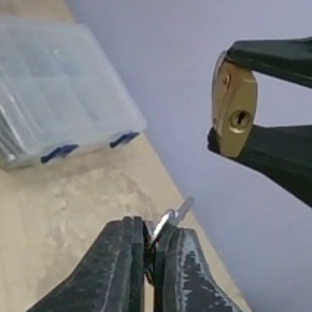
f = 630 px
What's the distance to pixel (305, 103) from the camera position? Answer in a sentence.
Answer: It's roughly 0.653 m from the lens.
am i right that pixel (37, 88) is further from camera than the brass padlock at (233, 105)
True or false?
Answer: True.
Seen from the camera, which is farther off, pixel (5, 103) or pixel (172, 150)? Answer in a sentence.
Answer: I think pixel (172, 150).
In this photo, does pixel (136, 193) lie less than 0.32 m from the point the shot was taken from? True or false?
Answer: False.
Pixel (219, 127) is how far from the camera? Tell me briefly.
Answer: Around 0.278 m.
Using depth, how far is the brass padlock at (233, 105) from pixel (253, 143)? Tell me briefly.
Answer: Best guess: 0.029 m.
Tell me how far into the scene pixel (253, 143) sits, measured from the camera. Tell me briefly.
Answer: 0.287 m.
